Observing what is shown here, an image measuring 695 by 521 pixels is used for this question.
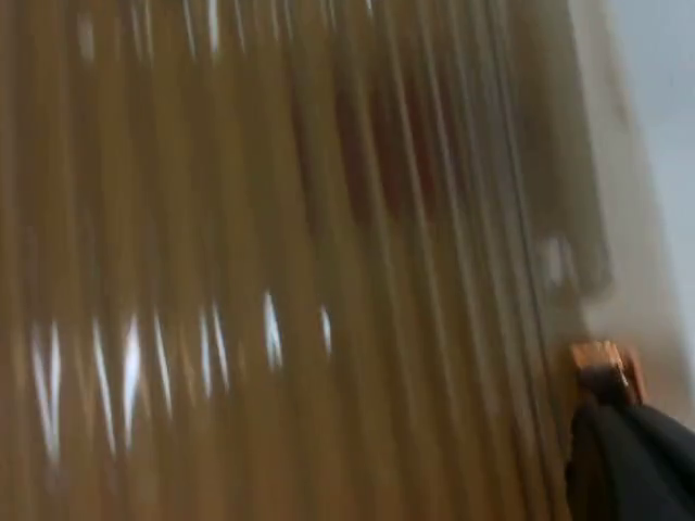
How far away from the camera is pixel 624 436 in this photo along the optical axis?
103 millimetres

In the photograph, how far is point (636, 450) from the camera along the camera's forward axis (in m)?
0.099

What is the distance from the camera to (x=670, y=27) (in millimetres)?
277

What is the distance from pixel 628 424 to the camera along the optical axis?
0.108m

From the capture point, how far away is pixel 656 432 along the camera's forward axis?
4.13 inches

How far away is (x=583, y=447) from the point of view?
0.111m

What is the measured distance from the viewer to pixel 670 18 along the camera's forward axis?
27.7cm

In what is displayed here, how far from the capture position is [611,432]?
0.105 metres

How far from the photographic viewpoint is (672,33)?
276 millimetres
